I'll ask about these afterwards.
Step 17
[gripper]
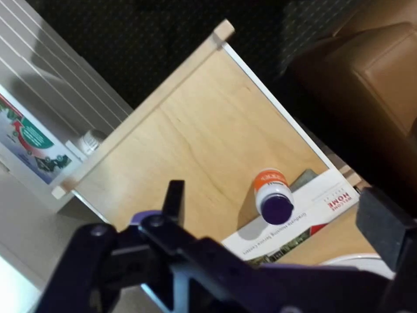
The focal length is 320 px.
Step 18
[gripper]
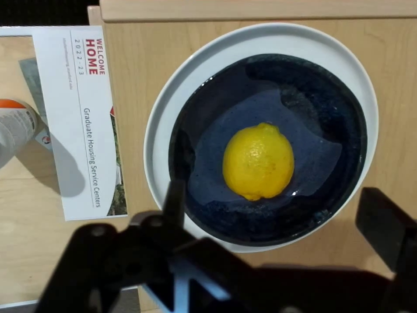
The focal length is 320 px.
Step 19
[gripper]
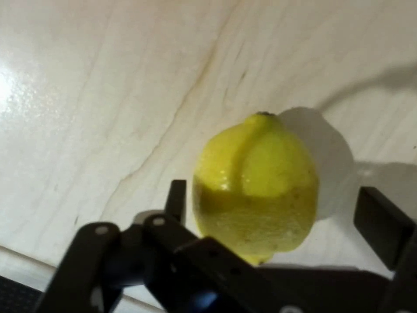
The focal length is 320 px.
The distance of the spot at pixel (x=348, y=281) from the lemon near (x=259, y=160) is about 6.9 centimeters.
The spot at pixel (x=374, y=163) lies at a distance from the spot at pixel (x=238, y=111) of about 9.7 centimeters.
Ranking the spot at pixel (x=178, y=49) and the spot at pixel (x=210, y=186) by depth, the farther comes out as the spot at pixel (x=178, y=49).
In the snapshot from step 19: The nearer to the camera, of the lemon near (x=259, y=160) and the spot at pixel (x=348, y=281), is the spot at pixel (x=348, y=281).
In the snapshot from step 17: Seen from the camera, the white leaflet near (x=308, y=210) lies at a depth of 51.2 centimeters.
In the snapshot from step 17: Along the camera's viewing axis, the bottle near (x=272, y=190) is 43.1 centimeters out.
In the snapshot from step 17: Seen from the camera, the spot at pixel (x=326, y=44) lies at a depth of 83.2 centimeters.
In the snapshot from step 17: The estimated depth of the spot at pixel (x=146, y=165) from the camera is 52.4 centimeters.
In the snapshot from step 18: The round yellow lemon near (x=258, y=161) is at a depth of 29.3 centimeters.
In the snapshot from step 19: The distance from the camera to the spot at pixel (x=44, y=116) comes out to 19.2 centimeters.
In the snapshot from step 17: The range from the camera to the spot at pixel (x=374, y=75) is 49.7 centimeters.
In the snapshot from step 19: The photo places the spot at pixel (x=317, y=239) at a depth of 22.1 centimeters.
